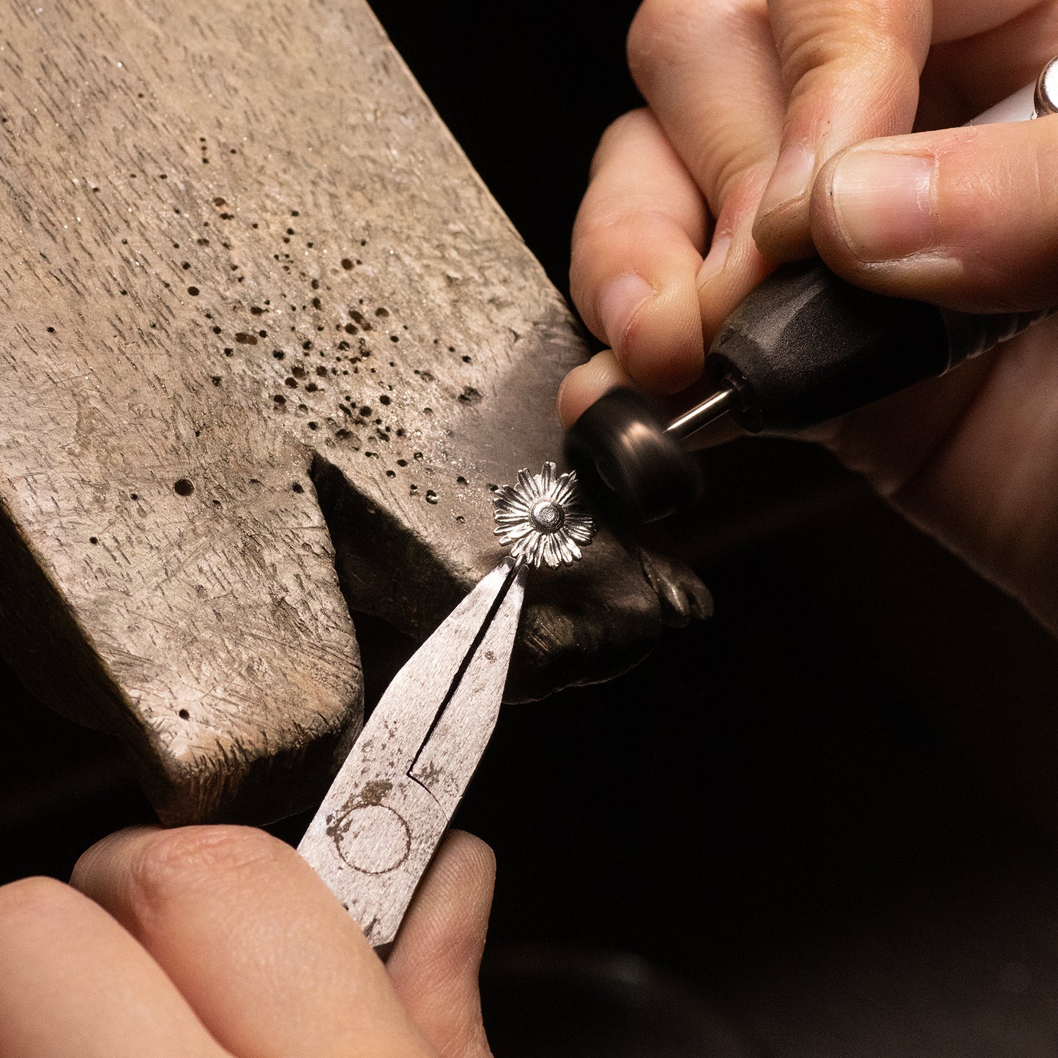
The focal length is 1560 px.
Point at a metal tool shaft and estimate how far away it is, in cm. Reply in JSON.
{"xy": [703, 414], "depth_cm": 19.3}
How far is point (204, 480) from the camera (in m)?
0.193
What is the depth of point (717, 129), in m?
0.231
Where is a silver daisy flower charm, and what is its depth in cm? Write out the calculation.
Location: (543, 518)
Edge pixels: (518, 471), (572, 563)
Apparent size = √((572 − 518)² + (563 − 471)²) = 107 px
True size ≈ 1.4 cm
Distance = focal length × true size / apparent size = 1560 × 1.4 / 107 = 20.4 cm
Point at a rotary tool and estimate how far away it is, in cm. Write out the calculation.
Location: (777, 380)
Edge pixels: (578, 468), (1048, 312)
Apparent size = √((1048 − 578)² + (468 − 312)²) = 495 px
True size ≈ 6.0 cm
Distance = focal length × true size / apparent size = 1560 × 6.0 / 495 = 18.9 cm
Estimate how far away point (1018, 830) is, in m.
0.277
